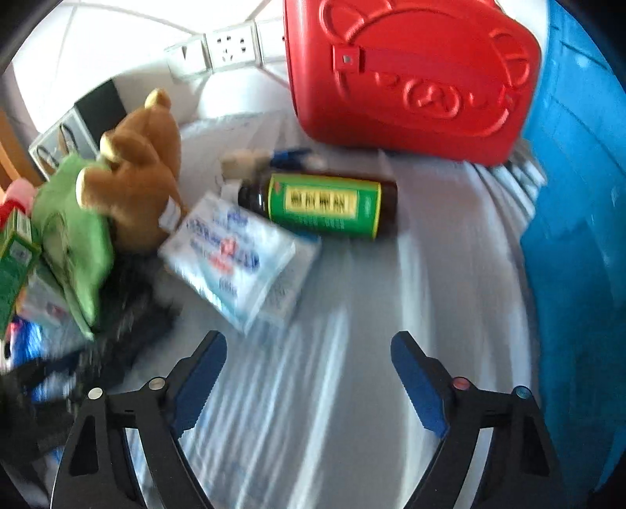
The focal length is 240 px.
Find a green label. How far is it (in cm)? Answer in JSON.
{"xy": [322, 204], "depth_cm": 16.2}
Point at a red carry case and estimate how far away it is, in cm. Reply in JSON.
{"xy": [427, 76], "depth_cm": 15.5}
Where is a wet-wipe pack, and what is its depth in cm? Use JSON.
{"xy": [231, 255], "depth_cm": 15.9}
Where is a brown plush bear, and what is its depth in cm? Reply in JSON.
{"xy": [137, 193], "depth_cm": 14.8}
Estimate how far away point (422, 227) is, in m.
0.197
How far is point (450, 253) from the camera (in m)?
0.182
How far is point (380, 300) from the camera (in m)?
0.168
